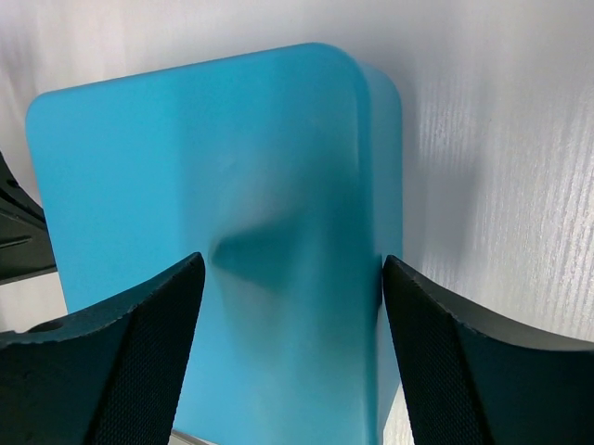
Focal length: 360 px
farther of pixel (312,97) and pixel (394,57): Pixel (394,57).
pixel (128,316)/pixel (260,322) farther from lens: Pixel (260,322).
depth reading for pixel (269,103): 12.8 cm.
